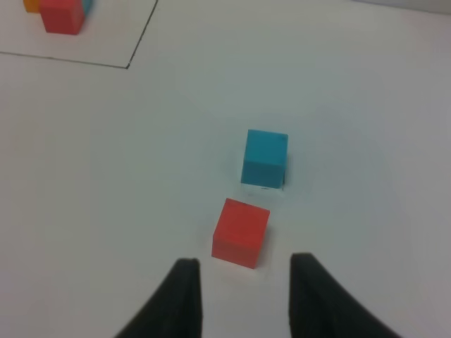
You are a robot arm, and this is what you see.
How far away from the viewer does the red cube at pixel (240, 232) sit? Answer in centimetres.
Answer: 36.3 centimetres from the camera.
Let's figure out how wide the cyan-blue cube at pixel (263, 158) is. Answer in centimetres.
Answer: 4.2 centimetres or so.
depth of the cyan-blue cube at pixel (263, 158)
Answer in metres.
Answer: 0.410 metres or so.
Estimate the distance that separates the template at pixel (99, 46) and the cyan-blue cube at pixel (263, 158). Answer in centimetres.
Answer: I'd say 28.5 centimetres.
